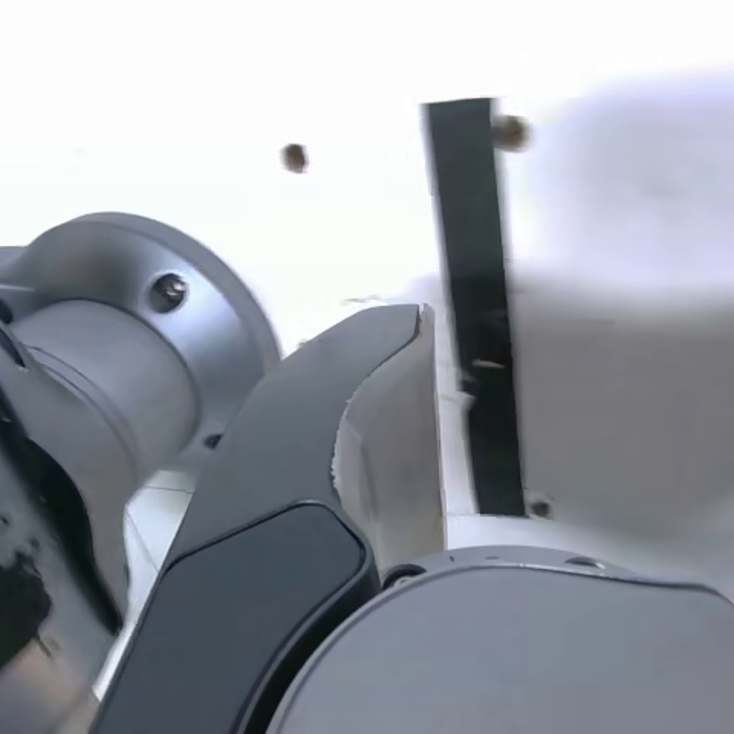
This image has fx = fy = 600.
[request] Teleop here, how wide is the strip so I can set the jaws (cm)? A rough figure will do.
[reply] approx. 2 centimeters
